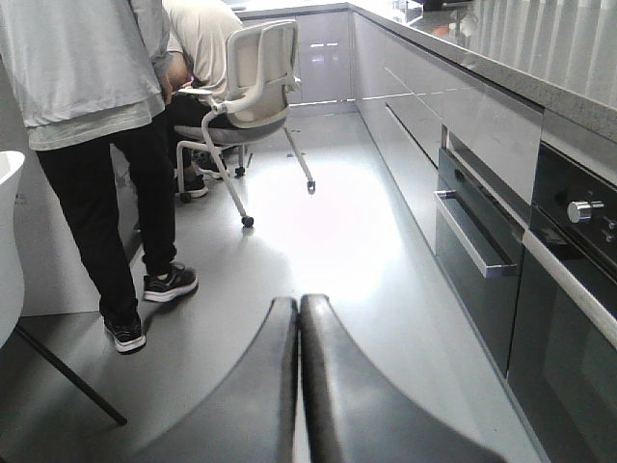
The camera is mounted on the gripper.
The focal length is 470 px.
I want to know how far the white chair seen at [255, 77] is from the camera. Answer: 2.07 m
I want to know how far the spot at pixel [571, 249] is from the camera. Answer: 0.77 m
I want to know how far the pale grey floor seen at [338, 241] is from the camera. Answer: 2.03 m
I want to know how far the person seen at [96, 116] is from the camera. Answer: 1.21 m
